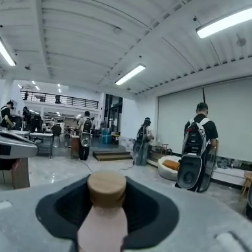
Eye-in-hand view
Camera-to-point (45, 65) range (meters)?
1.87
Ranking point (150, 60) and point (57, 172) by distance from the camera, which comes out farther?
point (150, 60)
checking depth order, point (92, 108) or point (136, 55) nearer the camera?
point (136, 55)
Can you tell how far point (23, 67) is from the camera (meters)?
1.78
What's the z-distance of point (96, 57) from the camera (meters)?
2.22
If you measured straight from point (136, 55) to point (96, 57) with a ruler, what would you get (meters)?
1.04
